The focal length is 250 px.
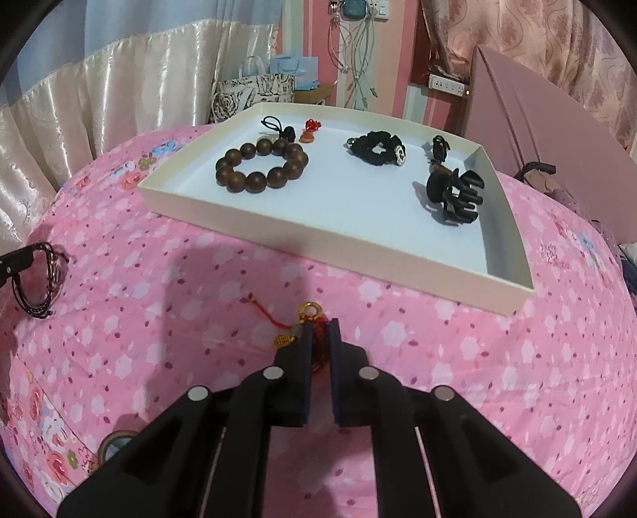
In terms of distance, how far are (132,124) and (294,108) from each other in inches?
16.14

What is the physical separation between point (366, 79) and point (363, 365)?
1.050m

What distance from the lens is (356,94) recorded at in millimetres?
837

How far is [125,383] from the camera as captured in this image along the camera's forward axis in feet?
0.332

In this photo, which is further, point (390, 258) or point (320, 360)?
point (390, 258)

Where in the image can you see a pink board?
(557,131)

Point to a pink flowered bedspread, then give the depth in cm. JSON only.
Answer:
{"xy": [437, 358], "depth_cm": 12.3}

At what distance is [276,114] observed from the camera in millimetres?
318

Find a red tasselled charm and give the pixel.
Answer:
(314,319)

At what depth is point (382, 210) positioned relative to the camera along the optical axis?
20.1cm

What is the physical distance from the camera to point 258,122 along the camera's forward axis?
1.058 ft

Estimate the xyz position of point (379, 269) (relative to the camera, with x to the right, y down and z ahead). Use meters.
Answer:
(0.037, 0.005, 0.148)

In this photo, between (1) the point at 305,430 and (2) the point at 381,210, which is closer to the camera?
(1) the point at 305,430

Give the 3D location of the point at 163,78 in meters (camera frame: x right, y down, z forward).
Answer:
(-0.366, -0.429, 0.365)

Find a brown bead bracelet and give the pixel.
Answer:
[260,165]

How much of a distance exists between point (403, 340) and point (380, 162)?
19.0 cm

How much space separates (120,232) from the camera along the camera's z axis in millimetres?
183

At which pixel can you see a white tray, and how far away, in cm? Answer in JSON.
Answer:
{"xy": [358, 243], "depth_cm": 13.7}

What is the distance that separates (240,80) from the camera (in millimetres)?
533

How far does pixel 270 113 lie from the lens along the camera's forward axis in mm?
319

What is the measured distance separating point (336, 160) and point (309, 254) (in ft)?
0.460

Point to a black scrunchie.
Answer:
(378, 147)
